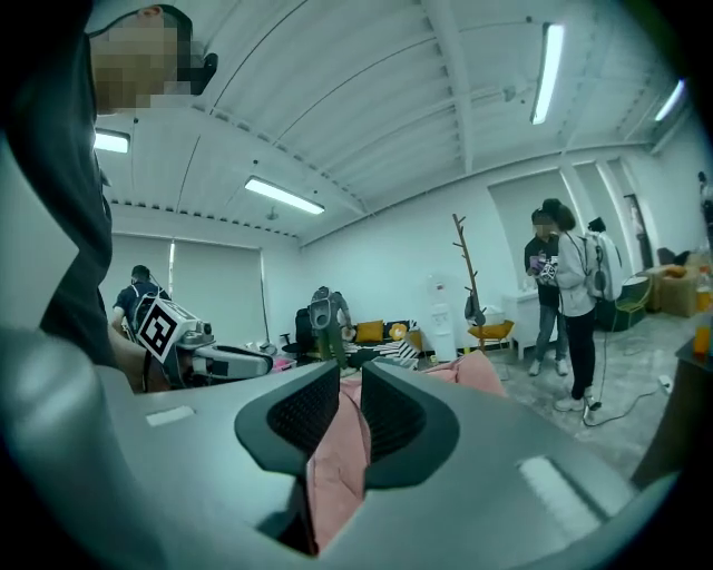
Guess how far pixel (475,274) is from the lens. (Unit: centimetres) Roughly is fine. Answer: 124
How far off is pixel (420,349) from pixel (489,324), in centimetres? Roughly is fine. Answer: 122
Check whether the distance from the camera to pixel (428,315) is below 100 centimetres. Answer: no
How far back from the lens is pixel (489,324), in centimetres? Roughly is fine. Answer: 152
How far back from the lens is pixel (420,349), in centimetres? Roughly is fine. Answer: 248
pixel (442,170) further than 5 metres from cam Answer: no
